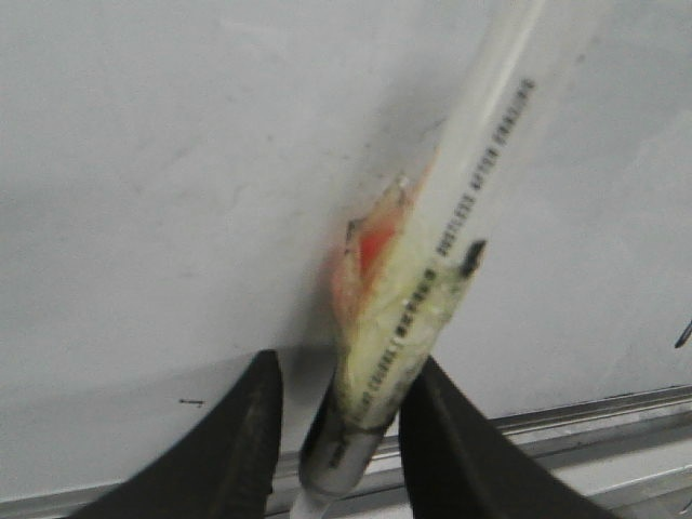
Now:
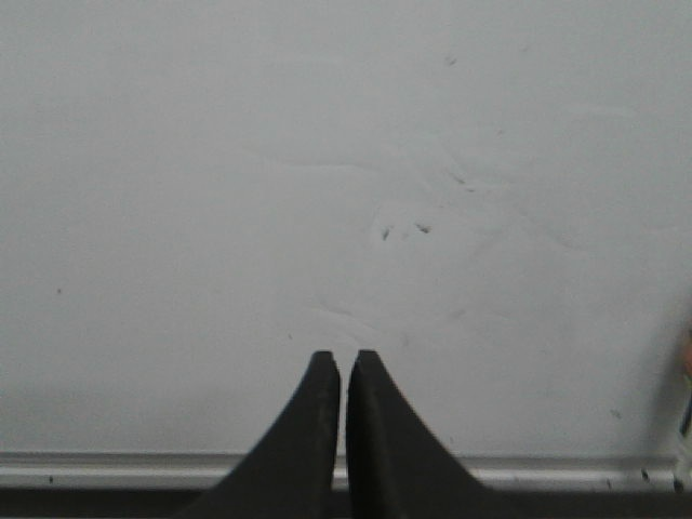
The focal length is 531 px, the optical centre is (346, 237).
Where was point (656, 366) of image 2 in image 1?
[272, 292]
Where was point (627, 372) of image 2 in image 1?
[200, 310]
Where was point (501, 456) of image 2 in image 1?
out of view
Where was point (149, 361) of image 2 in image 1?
out of view
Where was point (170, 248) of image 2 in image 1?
out of view
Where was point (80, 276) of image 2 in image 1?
out of view
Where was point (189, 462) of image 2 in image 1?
out of view
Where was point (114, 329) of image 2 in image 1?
out of view
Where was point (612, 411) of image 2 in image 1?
[178, 391]
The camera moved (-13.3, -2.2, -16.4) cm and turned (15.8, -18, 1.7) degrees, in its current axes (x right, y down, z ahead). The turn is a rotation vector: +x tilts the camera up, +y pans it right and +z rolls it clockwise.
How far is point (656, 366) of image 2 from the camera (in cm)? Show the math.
In image 1: (272, 292)
Lens distortion: small
Without the rotation = (272, 292) rotated by (-15.8, 18, -1.7) degrees = (446, 450)
Parallax in x = 446 - 656 = -210 px
Pixels from centre = 446 - 346 = 100 px
Depth = (focal length * move right - pixels from centre * move ahead) / parallax = (531 * (-13.3) - 100 * (-16.4)) / (-210) = (-7062.3 - (-1640)) / (-210) = -5422.3 / (-210) = 25.8 cm
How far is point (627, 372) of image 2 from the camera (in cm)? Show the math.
In image 1: (200, 310)
Lens distortion: small
Without the rotation = (200, 310) rotated by (-15.8, 18, -1.7) degrees = (371, 467)
Parallax in x = 371 - 627 = -256 px
Pixels from centre = 371 - 346 = 25 px
Depth = (focal length * move right - pixels from centre * move ahead) / parallax = (531 * (-13.3) - 25 * (-16.4)) / (-256) = (-7062.3 - (-410)) / (-256) = -6652.3 / (-256) = 26.0 cm
